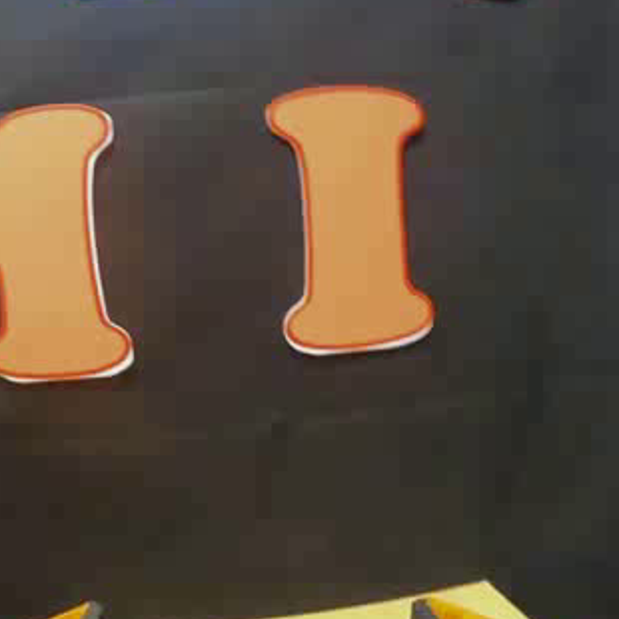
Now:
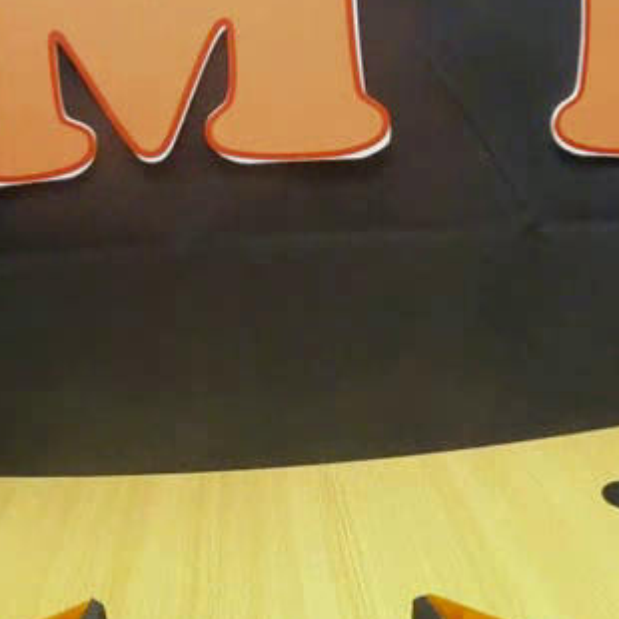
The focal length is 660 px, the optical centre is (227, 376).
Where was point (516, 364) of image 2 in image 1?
[295, 542]
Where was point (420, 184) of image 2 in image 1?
[170, 392]
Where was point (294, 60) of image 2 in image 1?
[49, 297]
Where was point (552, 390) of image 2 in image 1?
[341, 564]
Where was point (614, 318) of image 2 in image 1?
[390, 493]
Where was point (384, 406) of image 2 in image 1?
[176, 582]
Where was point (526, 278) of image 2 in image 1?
[286, 464]
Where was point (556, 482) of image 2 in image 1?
out of view
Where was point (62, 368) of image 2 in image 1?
out of view
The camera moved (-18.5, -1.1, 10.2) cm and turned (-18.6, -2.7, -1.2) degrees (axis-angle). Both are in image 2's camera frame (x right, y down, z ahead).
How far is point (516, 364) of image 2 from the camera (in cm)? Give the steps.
In image 1: (295, 542)
Lens distortion: too large to triangulate
Estimated depth ≈ 62.5 cm
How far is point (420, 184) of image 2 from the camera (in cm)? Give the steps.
In image 1: (170, 392)
Lens distortion: too large to triangulate
Estimated depth ≈ 51.4 cm
